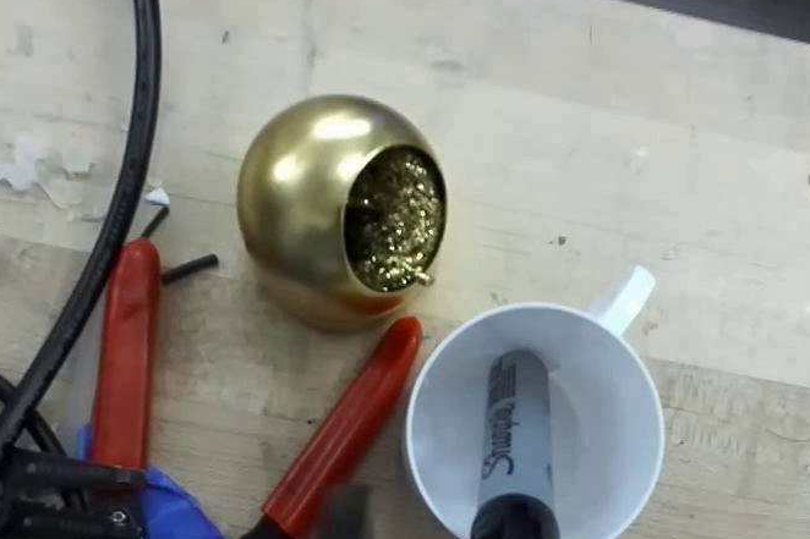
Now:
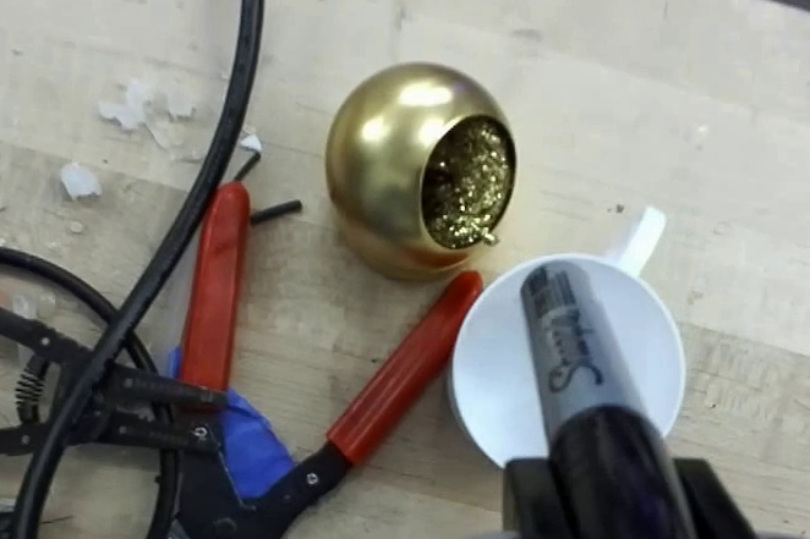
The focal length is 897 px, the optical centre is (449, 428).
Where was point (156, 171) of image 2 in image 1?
[53, 233]
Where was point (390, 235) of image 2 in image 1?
[316, 282]
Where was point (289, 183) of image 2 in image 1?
[202, 237]
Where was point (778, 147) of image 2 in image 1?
[721, 166]
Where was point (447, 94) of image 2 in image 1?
[364, 126]
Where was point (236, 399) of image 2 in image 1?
[158, 476]
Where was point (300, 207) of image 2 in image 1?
[216, 261]
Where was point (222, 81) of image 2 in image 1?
[121, 132]
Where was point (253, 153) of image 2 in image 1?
[161, 207]
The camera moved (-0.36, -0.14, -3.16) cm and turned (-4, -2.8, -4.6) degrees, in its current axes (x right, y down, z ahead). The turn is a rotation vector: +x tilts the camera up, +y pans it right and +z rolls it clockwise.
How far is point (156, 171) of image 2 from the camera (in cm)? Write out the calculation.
Match in image 1: (53, 233)
Lens distortion: small
Corrected for the turn = (53, 233) rotated by (4, 2.8, 4.6) degrees = (117, 141)
Shift in x = 117 - 156 = -39 px
Pixels from centre = 117 - 449 = -332 px
Depth = (focal length * move right - pixels from centre * move ahead) / shift = (897 * (-0.36) - (-332) * (-3.16)) / (-39) = (-322.92 - 1049.12) / (-39) = -1372.04 / (-39) = 35.2 cm
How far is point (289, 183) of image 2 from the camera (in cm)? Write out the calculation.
Match in image 1: (202, 237)
Lens distortion: small
Corrected for the turn = (202, 237) rotated by (4, 2.8, 4.6) degrees = (263, 155)
Shift in y = 155 - 183 = -28 px
Pixels from centre = 155 - 428 = -273 px
Depth = (focal length * move down - pixels from centre * move ahead) / shift = (897 * (-0.14) - (-273) * (-3.16)) / (-28) = (-125.58 - 862.68) / (-28) = -988.26 / (-28) = 35.3 cm
